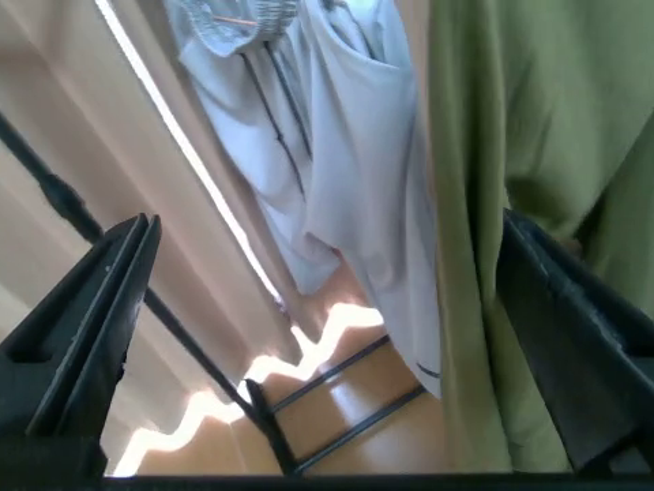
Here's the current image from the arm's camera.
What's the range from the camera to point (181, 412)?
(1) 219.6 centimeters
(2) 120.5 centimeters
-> (2)
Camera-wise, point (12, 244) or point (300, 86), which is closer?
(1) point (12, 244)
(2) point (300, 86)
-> (2)
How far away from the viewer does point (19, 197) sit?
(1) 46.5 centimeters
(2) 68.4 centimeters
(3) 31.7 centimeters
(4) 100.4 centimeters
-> (2)
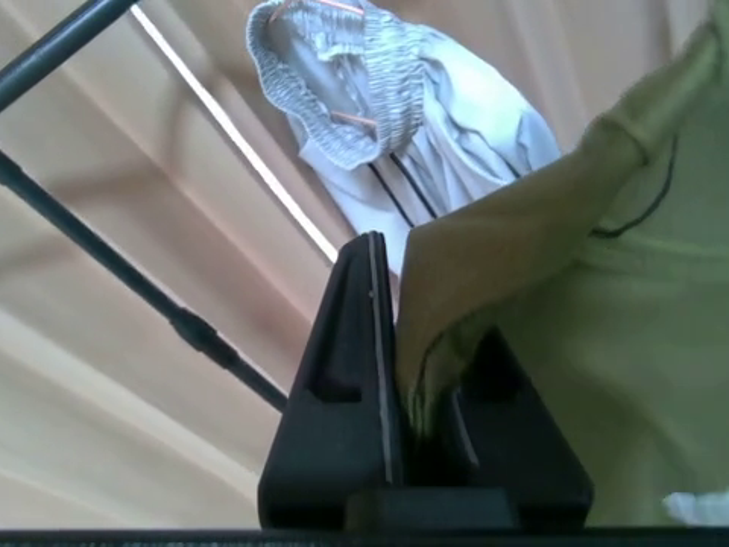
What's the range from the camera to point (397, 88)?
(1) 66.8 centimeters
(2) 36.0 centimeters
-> (2)
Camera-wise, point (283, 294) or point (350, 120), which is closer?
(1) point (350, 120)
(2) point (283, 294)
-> (1)
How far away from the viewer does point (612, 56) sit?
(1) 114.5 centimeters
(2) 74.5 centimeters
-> (2)
